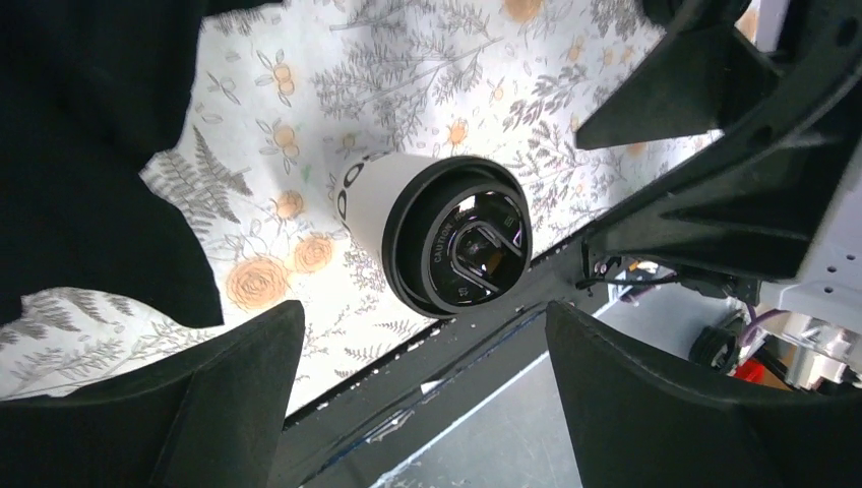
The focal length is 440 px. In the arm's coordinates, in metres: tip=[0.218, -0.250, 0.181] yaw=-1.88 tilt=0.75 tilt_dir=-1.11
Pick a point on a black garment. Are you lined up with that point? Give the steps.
Black garment: at (97, 55)
Going straight down, the gripper lands at: (279, 195)
Error right in the picture ~ -0.078 m
Error up in the picture ~ 0.079 m
Picture right, in the arm's axes = (cos(yaw), sin(yaw)) = (cos(-1.88), sin(-1.88)) = (-0.304, -0.953)
Picture up, in the arm's axes = (-sin(yaw), cos(yaw)) = (0.953, -0.304)
Move = error right * picture right + error up * picture up = -0.078 * (-0.304, -0.953) + 0.079 * (0.953, -0.304) = (0.099, 0.050) m
Target = tip + move = (0.218, -0.250) + (0.099, 0.050) = (0.317, -0.200) m
Distance to move = sqrt(0.099**2 + 0.050**2) = 0.111 m
Lined up (within 0.02 m)? 0.111 >= 0.02, so no
